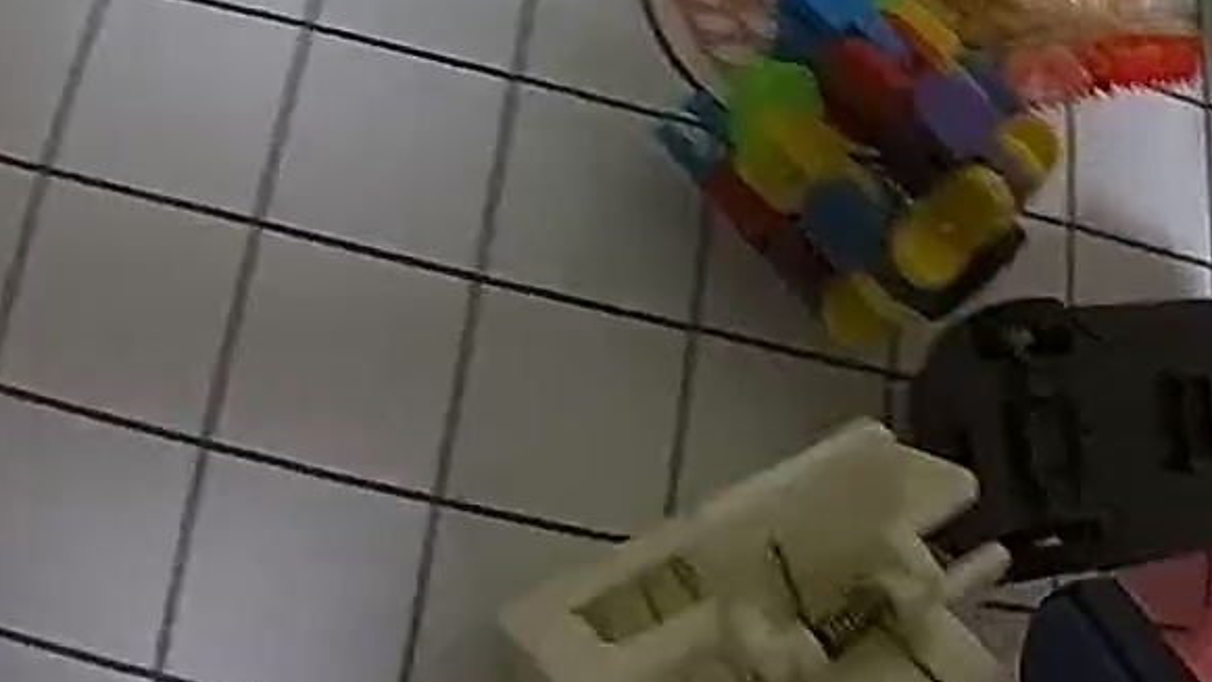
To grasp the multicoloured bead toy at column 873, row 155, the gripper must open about 3.9 cm.
